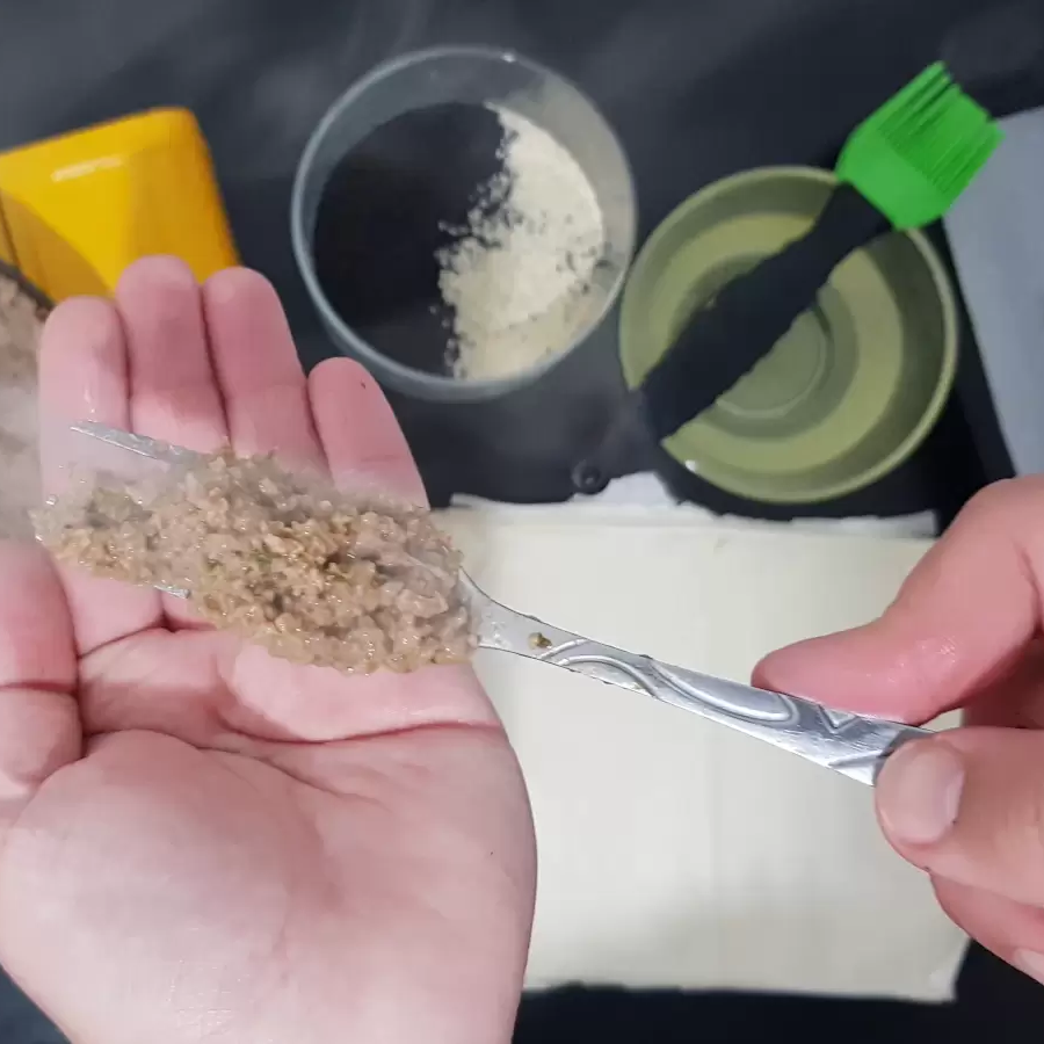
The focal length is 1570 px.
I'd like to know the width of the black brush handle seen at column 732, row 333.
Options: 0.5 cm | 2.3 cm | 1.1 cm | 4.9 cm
2.3 cm
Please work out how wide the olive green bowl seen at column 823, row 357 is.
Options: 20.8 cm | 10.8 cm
10.8 cm
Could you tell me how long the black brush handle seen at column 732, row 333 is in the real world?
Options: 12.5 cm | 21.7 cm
12.5 cm
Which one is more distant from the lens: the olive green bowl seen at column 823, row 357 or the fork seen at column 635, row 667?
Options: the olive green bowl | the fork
the olive green bowl
